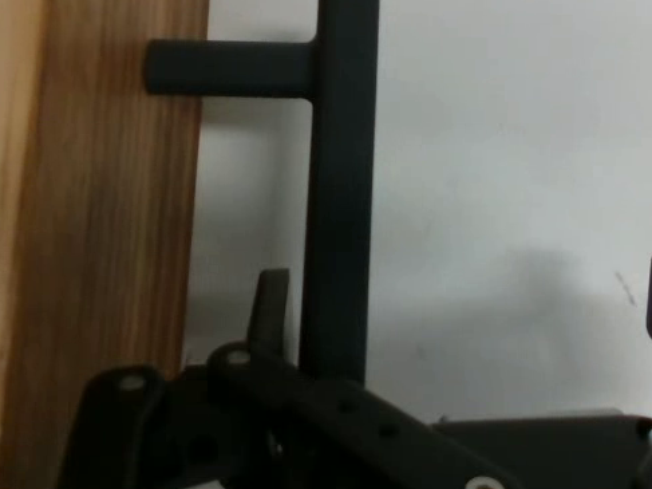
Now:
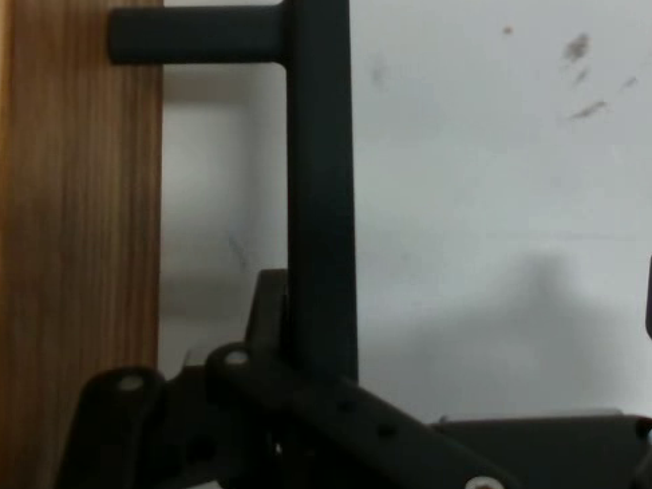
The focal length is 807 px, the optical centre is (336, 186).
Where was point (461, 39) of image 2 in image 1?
out of view
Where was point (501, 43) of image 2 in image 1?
out of view
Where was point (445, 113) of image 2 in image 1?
out of view
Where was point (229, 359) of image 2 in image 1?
on the gripper
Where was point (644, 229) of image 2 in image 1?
out of view
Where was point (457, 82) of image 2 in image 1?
out of view
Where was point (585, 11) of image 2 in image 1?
out of view
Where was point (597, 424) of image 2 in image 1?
on the gripper
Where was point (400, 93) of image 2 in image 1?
out of view
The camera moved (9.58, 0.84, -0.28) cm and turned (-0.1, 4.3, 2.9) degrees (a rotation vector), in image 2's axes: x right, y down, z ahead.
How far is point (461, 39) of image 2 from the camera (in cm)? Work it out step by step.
Match in image 1: out of view, so can't triangulate
Depth ≈ 24.5 cm
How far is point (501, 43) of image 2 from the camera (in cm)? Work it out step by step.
Match in image 1: out of view, so can't triangulate
Depth ≈ 24.4 cm
